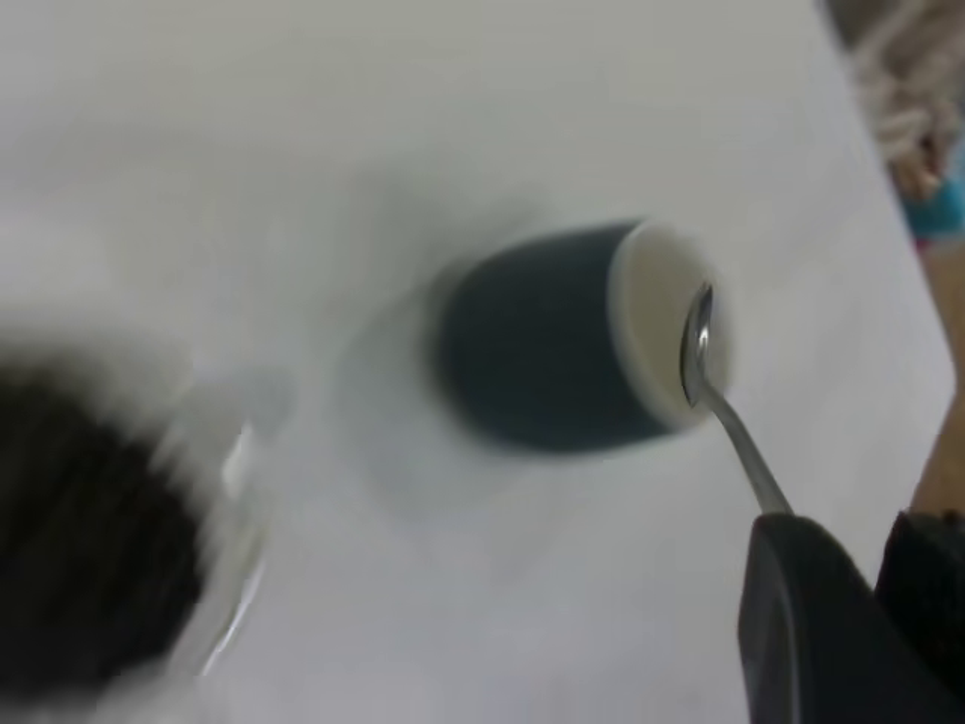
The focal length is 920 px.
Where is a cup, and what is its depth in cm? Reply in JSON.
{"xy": [561, 332], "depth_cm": 32.7}
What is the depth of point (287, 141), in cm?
33.5
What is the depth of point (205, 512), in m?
0.214
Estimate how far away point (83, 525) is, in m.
0.195
